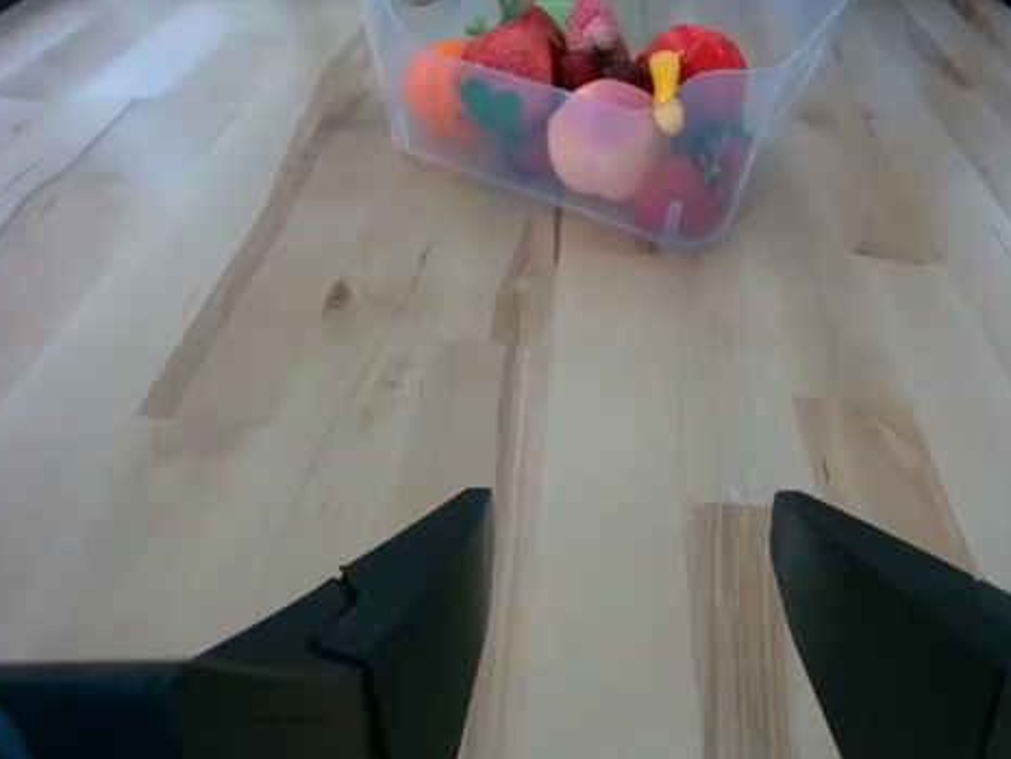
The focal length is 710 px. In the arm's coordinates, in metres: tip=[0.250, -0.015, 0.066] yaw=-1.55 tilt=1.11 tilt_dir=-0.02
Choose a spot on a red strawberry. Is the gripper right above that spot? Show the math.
Red strawberry: at (648, 205)
Going straight down, the gripper lands at: (593, 701)
Offset right in the picture ~ 0.026 m
Offset up in the picture ~ 0.195 m
Picture right, in the arm's axes = (cos(yaw), sin(yaw)) = (cos(-1.55), sin(-1.55)) = (0.021, -1.000)
Picture up, in the arm's axes = (-sin(yaw), cos(yaw)) = (1.000, 0.021)
Move = offset right * picture right + offset up * picture up = 0.026 * (0.021, -1.000) + 0.195 * (1.000, 0.021) = (0.196, -0.022) m
Goal = tip + move = (0.250, -0.015) + (0.196, -0.022) = (0.446, -0.037) m
Distance to move = sqrt(0.196**2 + (-0.022)**2) = 0.197 m
Lined up (within 0.02 m)? 0.197 >= 0.02, so no
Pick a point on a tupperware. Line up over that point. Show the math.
Tupperware: at (501, 157)
Going straight down, the gripper lands at: (593, 701)
Offset right in the picture ~ -0.035 m
Offset up in the picture ~ 0.218 m
Picture right, in the arm's axes = (cos(yaw), sin(yaw)) = (cos(-1.55), sin(-1.55)) = (0.021, -1.000)
Picture up, in the arm's axes = (-sin(yaw), cos(yaw)) = (1.000, 0.021)
Move = offset right * picture right + offset up * picture up = -0.035 * (0.021, -1.000) + 0.218 * (1.000, 0.021) = (0.217, 0.040) m
Goal = tip + move = (0.250, -0.015) + (0.217, 0.040) = (0.467, 0.025) m
Distance to move = sqrt(0.217**2 + 0.040**2) = 0.221 m
Lined up before moving (within 0.02 m)? 0.221 >= 0.02, so no
